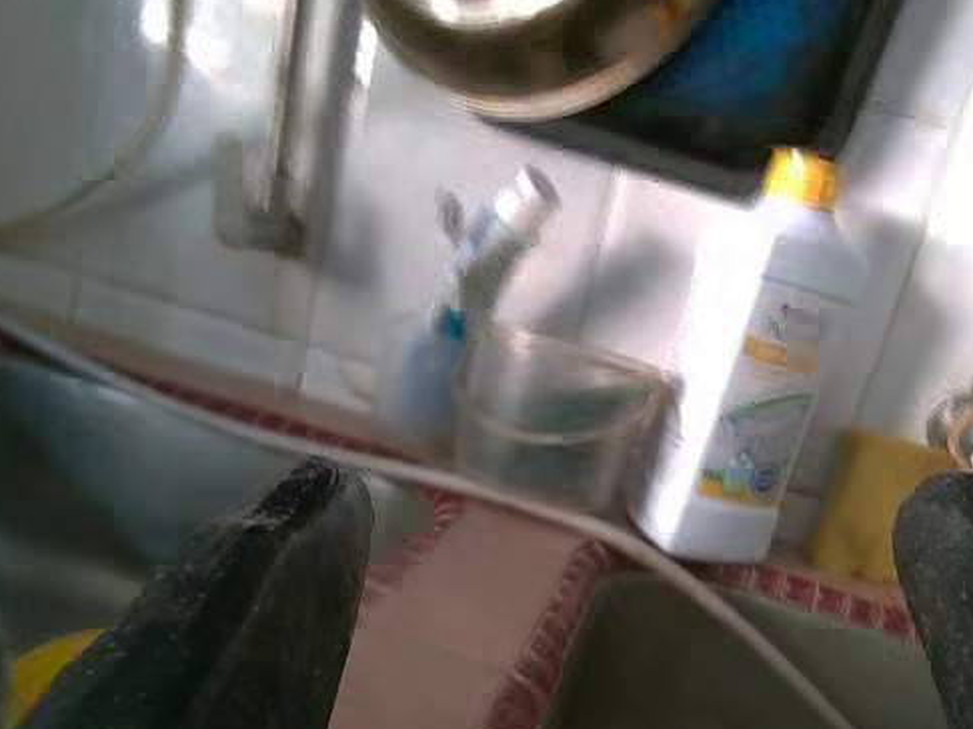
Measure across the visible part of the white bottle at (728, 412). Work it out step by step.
True span ≈ 22.5 cm
Edge pixels: (677, 556), (820, 161)
Span in the image = √((820 − 677)² + (556 − 161)²) = 420 px
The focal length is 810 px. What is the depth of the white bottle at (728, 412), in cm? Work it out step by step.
Depth = focal length × true span ÷ span in the image = 810 × 22.5 ÷ 420 = 43.4 cm
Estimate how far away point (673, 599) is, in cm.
45.5
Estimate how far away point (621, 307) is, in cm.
53.2
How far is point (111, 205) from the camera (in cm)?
58.1
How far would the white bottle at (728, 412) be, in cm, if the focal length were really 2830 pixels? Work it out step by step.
Depth = focal length × true span ÷ span in the image = 2830 × 22.5 ÷ 420 = 151.6 cm
